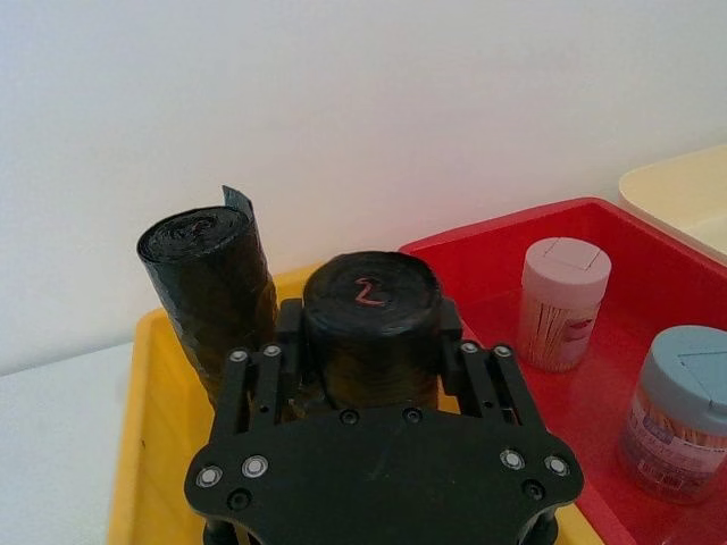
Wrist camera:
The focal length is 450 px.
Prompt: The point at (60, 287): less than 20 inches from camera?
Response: yep

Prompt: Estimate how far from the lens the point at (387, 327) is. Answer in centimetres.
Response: ~14 centimetres

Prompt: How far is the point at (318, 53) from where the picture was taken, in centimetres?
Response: ~31 centimetres

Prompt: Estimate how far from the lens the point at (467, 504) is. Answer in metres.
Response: ~0.09 metres

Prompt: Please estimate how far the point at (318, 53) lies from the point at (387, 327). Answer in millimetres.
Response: ~243 millimetres

